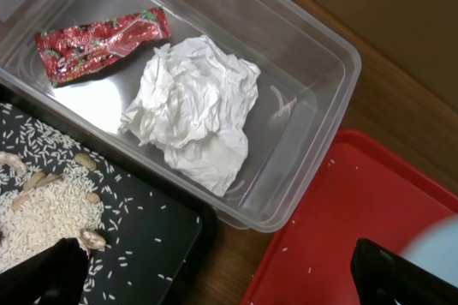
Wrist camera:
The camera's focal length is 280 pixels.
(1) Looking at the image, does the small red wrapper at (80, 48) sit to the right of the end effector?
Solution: nope
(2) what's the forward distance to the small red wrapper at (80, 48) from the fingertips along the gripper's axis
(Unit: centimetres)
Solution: roughly 23.7 centimetres
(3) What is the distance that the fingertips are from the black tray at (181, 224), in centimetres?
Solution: roughly 20.5 centimetres
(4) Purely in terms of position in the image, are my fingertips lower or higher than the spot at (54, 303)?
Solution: higher
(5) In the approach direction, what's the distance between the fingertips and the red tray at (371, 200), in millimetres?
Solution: roughly 212 millimetres
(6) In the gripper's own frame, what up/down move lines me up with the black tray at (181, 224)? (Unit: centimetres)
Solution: 12.2 centimetres down
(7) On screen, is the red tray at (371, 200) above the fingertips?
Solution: yep
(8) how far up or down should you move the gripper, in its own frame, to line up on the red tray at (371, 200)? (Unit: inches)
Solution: 5.0 inches down
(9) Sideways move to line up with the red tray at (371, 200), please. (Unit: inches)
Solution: 7.4 inches to the right
